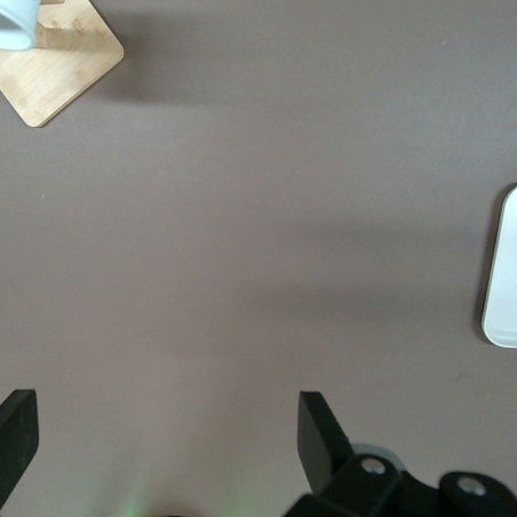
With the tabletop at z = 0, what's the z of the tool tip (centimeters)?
44.0 cm
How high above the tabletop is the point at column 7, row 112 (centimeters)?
0.0 cm
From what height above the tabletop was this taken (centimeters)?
59.0 cm
